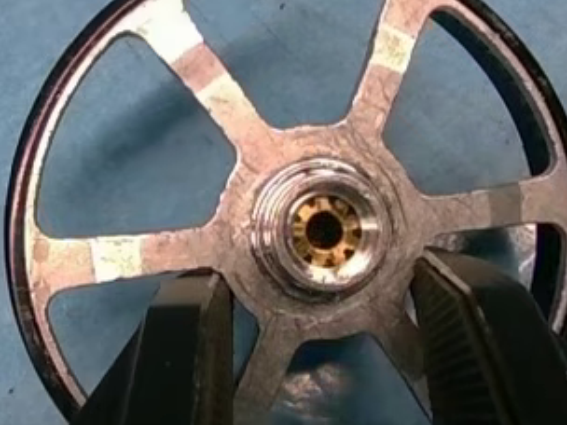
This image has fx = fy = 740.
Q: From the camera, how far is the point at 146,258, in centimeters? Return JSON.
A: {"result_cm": 9.2}
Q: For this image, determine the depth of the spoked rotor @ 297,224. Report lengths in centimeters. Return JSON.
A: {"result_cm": 9.3}
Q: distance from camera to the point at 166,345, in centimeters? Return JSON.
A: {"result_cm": 7.5}
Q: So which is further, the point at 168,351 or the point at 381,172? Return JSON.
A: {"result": "point at 381,172"}
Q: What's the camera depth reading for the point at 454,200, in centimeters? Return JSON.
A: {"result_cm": 9.8}
